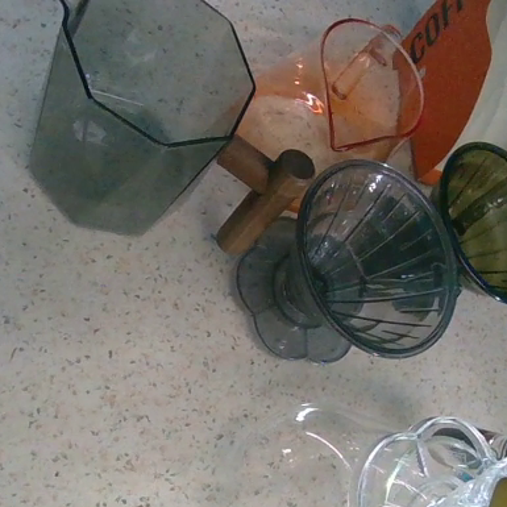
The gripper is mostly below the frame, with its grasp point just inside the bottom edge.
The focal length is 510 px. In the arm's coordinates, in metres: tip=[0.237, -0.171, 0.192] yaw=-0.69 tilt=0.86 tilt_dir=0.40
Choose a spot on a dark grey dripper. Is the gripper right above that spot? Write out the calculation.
Dark grey dripper: pixel (372, 257)
Going straight down, the gripper lands at: (57, 470)
Gap right in the image ≈ 0.165 m
Gap up in the image ≈ 0.125 m
Image right, in the arm's axes = (cos(yaw), sin(yaw)) = (cos(-0.69), sin(-0.69)) = (0.771, -0.637)
Image up, in the arm's axes = (-sin(yaw), cos(yaw)) = (0.637, 0.771)
Move = gap right × image right + gap up × image up = 0.165 × (0.771, -0.637) + 0.125 × (0.637, 0.771) = (0.207, -0.009) m
Target = tip + move = (0.237, -0.171) + (0.207, -0.009) = (0.444, -0.180) m
Length of the move = √(0.207² + (-0.009)²) = 0.207 m
Lined up (within 0.02 m)? 0.207 ≥ 0.02, so no
